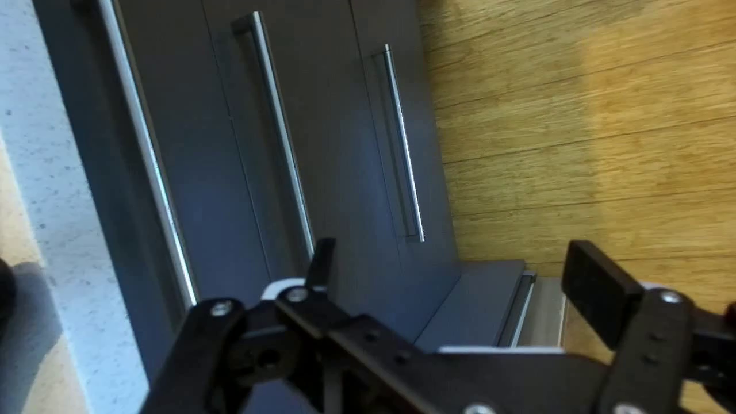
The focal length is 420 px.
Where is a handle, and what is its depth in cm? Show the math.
Pixel: (387, 48)
Edges: (385, 44), (423, 241)
Size in the image = √((423 - 385)² + (241 - 44)²) = 201 px
Physical size ≈ 34.6 cm
Depth = focal length × physical size / size in the image = 420 × 34.6 / 201 = 72.3 cm
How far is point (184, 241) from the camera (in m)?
0.321
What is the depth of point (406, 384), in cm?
7.6
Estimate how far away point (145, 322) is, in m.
0.304
